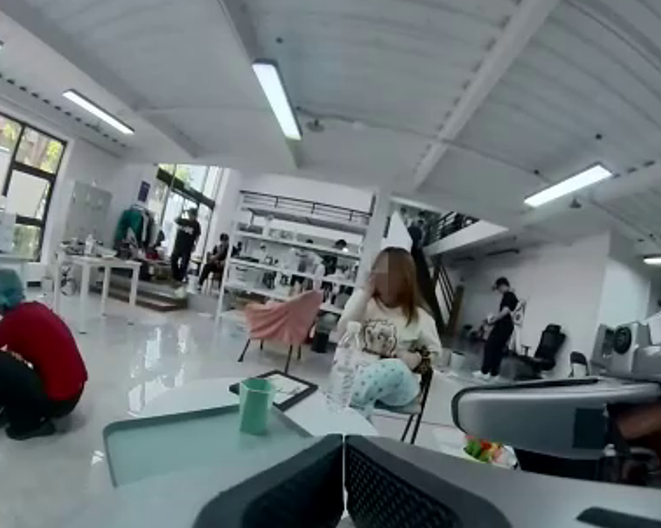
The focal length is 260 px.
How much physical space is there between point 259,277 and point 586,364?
16.503 feet

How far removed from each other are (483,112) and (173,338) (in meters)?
3.924

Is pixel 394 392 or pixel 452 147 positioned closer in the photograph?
pixel 394 392

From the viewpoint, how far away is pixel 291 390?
0.640m

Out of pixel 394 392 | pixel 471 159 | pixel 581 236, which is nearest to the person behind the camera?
pixel 394 392

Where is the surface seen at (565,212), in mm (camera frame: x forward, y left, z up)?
(3187, -3478, 905)

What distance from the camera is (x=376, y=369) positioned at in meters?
0.977

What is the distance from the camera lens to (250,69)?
232.6 cm

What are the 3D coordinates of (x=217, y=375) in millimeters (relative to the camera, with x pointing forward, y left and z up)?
(2045, 980, -926)

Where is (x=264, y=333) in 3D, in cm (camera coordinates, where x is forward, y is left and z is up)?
(246.0, 63.9, -65.7)

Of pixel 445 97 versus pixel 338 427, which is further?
pixel 445 97

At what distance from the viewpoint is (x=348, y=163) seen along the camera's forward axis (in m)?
4.084

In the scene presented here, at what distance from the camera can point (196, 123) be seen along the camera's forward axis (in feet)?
11.464

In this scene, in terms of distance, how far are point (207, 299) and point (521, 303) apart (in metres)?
5.993

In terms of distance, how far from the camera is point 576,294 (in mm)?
3462

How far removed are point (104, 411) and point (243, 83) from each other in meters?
3.127

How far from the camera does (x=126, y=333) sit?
7.874 feet

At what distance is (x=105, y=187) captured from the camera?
3963 millimetres

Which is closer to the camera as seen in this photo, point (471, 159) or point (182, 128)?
point (471, 159)

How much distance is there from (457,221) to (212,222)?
5.326 meters

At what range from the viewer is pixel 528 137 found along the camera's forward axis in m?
2.234

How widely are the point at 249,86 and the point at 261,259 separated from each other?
224.3cm

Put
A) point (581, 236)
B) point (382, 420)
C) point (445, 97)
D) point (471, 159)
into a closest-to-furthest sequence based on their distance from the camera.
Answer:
point (382, 420), point (445, 97), point (471, 159), point (581, 236)
